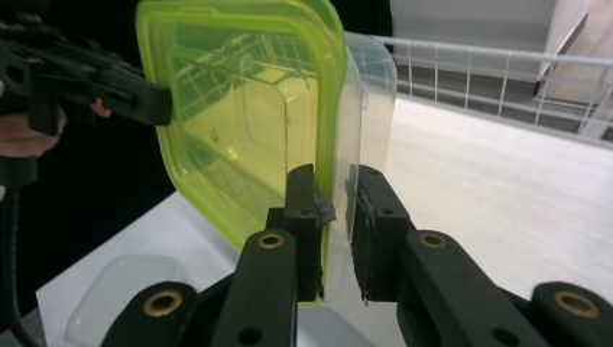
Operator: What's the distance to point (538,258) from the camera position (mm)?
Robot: 341 mm.
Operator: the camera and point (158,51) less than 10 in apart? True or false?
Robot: True.
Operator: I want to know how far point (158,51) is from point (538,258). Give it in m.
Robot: 0.41 m.
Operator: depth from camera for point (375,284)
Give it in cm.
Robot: 8 cm.
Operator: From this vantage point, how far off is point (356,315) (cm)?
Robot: 34 cm.
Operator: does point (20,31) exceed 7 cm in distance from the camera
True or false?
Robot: True.
